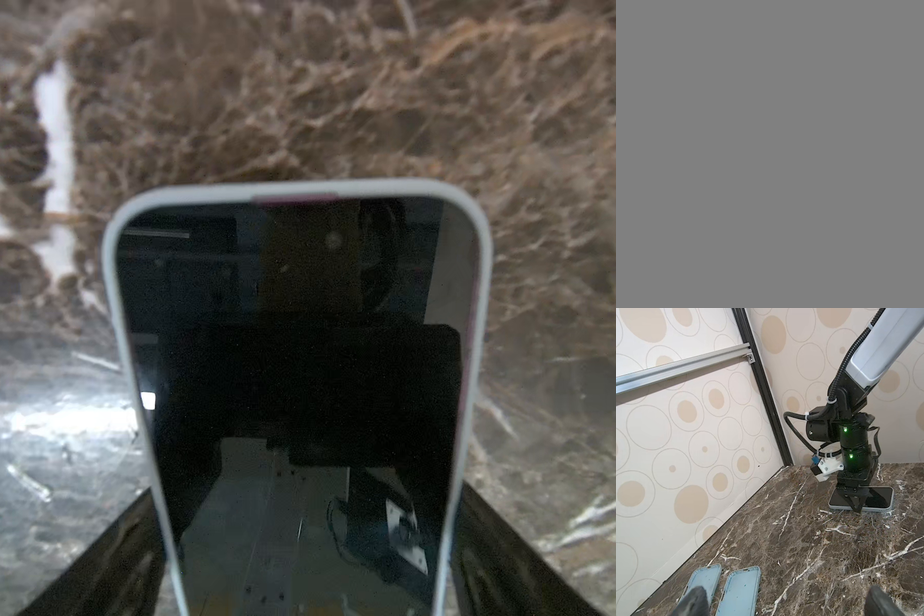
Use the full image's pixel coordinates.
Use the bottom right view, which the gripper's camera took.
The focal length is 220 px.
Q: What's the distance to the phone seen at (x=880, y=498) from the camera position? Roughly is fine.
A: Around 50 cm
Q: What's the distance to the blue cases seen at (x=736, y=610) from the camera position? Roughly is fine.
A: Around 41 cm
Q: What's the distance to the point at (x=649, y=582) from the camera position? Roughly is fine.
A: Around 57 cm
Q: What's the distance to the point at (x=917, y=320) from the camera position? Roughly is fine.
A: Around 29 cm
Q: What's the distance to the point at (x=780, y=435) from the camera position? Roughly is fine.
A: Around 92 cm
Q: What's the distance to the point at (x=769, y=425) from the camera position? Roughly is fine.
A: Around 90 cm
